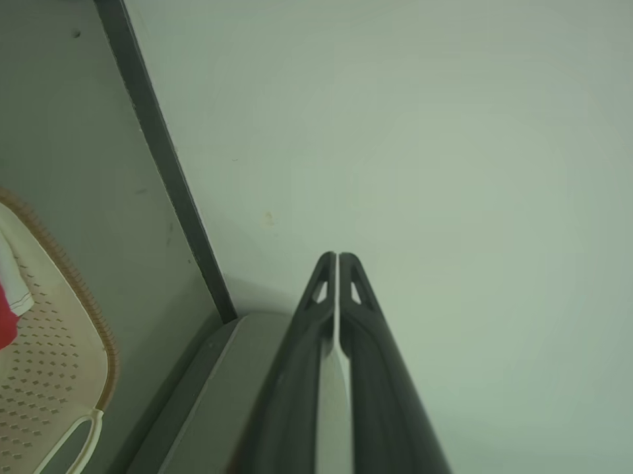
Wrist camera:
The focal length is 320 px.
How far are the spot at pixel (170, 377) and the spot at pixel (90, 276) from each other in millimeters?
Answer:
307
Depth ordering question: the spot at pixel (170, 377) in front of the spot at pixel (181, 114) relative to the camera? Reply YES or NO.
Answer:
NO.
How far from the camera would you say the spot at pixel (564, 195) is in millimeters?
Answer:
513
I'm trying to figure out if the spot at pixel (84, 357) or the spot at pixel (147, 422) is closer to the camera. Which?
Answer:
spot at pixel (84, 357)
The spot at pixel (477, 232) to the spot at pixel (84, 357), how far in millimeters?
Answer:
633
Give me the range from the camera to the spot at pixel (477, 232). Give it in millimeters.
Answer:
582
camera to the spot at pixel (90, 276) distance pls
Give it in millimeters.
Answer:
544
